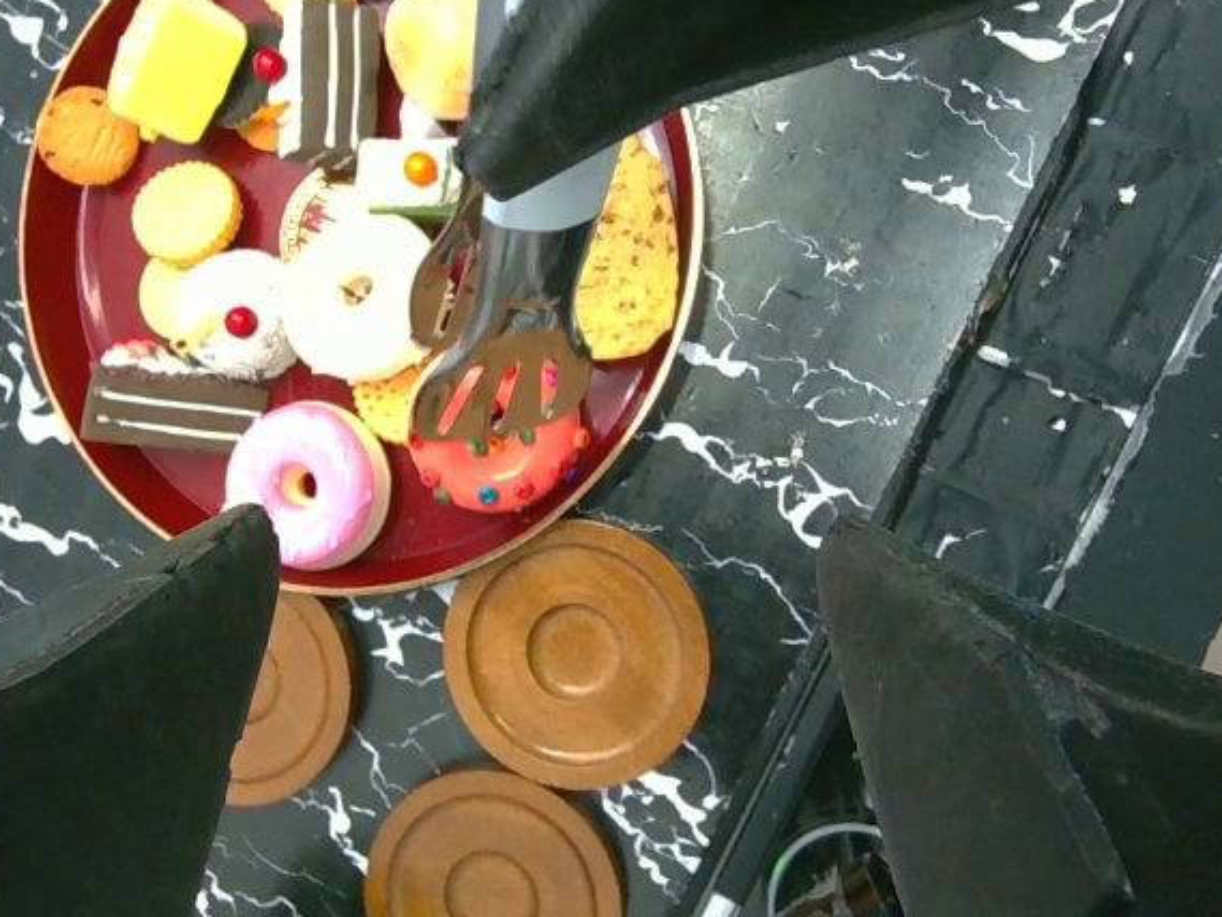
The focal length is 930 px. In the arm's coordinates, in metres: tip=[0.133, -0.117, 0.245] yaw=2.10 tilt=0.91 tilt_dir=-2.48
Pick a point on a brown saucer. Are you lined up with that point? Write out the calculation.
Brown saucer: pixel (578, 632)
Where the gripper would land if lowered vertically: (650, 466)
Gap right in the image ≈ -0.029 m
Gap up in the image ≈ -0.068 m
Image right, in the arm's axes = (cos(yaw), sin(yaw)) = (cos(2.10), sin(2.10)) = (-0.505, 0.863)
Image up, in the arm's axes = (-sin(yaw), cos(yaw)) = (-0.863, -0.505)
Move = gap right * image right + gap up * image up = -0.029 * (-0.505, 0.863) + (-0.068) * (-0.863, -0.505) = (0.073, 0.009) m
New position = tip + move = (0.133, -0.117) + (0.073, 0.009) = (0.206, -0.108) m
Length of the move = sqrt(0.073^2 + 0.009^2) = 0.074 m
Lined up (within 0.02 m)? 0.074 >= 0.02, so no
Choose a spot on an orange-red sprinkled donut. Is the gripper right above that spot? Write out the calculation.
Orange-red sprinkled donut: pixel (490, 475)
Where the gripper would land if lowered vertically: (650, 466)
Gap right in the image ≈ -0.058 m
Gap up in the image ≈ -0.003 m
Image right, in the arm's axes = (cos(yaw), sin(yaw)) = (cos(2.10), sin(2.10)) = (-0.505, 0.863)
Image up, in the arm's axes = (-sin(yaw), cos(yaw)) = (-0.863, -0.505)
Move = gap right * image right + gap up * image up = -0.058 * (-0.505, 0.863) + (-0.003) * (-0.863, -0.505) = (0.032, -0.049) m
New position = tip + move = (0.133, -0.117) + (0.032, -0.049) = (0.165, -0.166) m
Length of the move = sqrt(0.032^2 + (-0.049)^2) = 0.059 m
Lined up (within 0.02 m)? 0.059 >= 0.02, so no
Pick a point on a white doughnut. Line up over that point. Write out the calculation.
White doughnut: pixel (344, 299)
Where the gripper would land if lowered vertically: (650, 466)
Gap right in the image ≈ -0.120 m
Gap up in the image ≈ 0.067 m
Image right, in the arm's axes = (cos(yaw), sin(yaw)) = (cos(2.10), sin(2.10)) = (-0.505, 0.863)
Image up, in the arm's axes = (-sin(yaw), cos(yaw)) = (-0.863, -0.505)
Move = gap right * image right + gap up * image up = -0.120 * (-0.505, 0.863) + 0.067 * (-0.863, -0.505) = (0.003, -0.137) m
New position = tip + move = (0.133, -0.117) + (0.003, -0.137) = (0.136, -0.254) m
Length of the move = sqrt(0.003^2 + (-0.137)^2) = 0.137 m
Lined up to begin with (within 0.02 m)? 0.137 >= 0.02, so no
